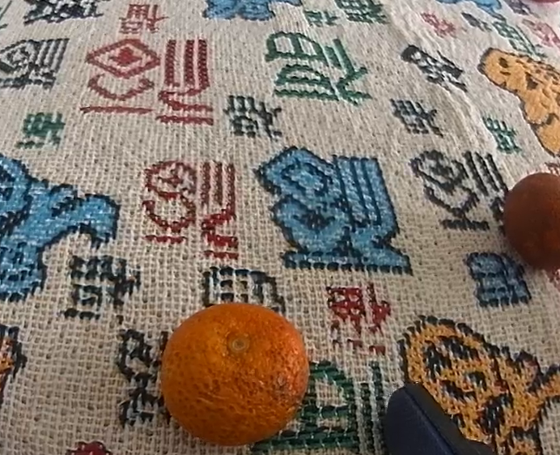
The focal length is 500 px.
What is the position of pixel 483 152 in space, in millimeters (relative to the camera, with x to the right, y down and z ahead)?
(85, -30, 192)

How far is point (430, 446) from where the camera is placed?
0.299 feet

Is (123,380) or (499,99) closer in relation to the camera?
(123,380)

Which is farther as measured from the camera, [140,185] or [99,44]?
[99,44]

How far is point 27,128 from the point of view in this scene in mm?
161

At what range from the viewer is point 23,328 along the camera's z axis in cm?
11.4

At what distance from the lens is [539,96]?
0.235 meters

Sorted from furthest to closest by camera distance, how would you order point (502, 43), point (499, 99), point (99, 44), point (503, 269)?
point (502, 43)
point (499, 99)
point (99, 44)
point (503, 269)

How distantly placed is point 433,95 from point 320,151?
2.87 inches

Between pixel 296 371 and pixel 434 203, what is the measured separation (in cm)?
9.4

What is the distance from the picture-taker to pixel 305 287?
13.8 centimetres

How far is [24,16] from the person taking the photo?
0.212 meters

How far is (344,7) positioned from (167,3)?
9.7cm

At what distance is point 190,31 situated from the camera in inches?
8.54

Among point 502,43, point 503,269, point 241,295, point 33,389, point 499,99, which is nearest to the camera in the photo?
point 33,389

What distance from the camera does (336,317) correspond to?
0.134 m

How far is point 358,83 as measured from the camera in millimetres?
209

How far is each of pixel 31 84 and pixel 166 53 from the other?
5.9 centimetres

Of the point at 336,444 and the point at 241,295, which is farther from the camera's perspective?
the point at 241,295

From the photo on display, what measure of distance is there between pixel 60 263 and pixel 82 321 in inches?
0.78

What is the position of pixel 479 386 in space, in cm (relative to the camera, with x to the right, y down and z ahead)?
(5.7, 4.3, 12.7)

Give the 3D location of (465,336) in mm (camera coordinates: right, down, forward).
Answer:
(55, 31, 137)

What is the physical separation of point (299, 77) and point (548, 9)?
0.290m
